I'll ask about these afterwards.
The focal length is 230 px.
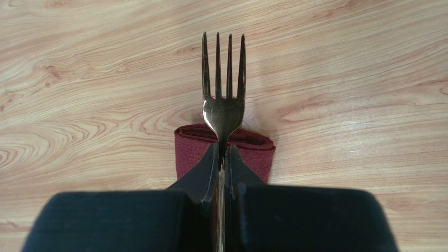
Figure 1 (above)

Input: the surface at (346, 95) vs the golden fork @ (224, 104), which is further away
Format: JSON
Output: {"estimate": "surface at (346, 95)"}
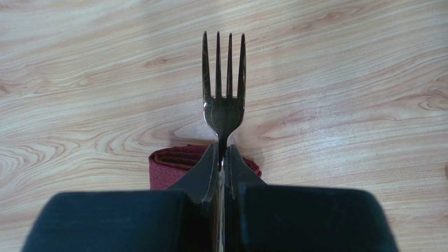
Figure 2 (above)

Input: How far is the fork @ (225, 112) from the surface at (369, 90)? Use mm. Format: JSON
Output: {"estimate_mm": 131}
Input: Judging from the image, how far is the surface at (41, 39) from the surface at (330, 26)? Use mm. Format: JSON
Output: {"estimate_mm": 272}
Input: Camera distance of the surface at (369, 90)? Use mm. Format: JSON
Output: {"estimate_mm": 182}
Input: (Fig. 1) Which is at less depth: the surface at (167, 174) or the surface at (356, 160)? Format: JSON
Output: {"estimate": "surface at (356, 160)"}
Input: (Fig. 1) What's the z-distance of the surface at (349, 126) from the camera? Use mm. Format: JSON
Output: {"estimate_mm": 202}
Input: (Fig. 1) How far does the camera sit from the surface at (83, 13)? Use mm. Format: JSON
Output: {"estimate_mm": 255}
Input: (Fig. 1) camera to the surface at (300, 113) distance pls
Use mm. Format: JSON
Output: {"estimate_mm": 212}
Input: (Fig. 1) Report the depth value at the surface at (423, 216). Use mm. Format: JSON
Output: {"estimate_mm": 200}
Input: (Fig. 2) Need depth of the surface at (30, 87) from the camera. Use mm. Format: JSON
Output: {"estimate_mm": 235}
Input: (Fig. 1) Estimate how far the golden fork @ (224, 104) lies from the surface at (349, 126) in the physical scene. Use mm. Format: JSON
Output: {"estimate_mm": 136}
